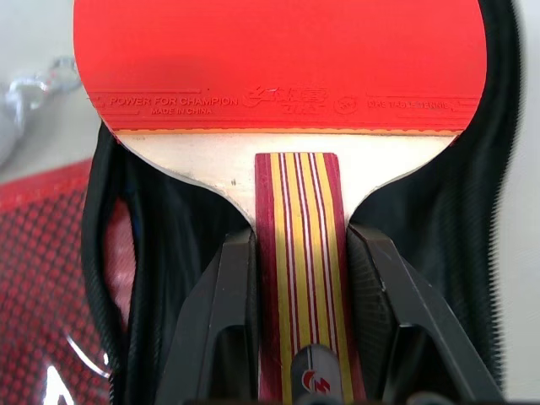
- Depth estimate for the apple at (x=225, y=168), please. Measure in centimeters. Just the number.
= apple not visible
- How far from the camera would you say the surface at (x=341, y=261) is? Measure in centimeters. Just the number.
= 9
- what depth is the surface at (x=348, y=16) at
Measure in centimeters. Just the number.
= 11
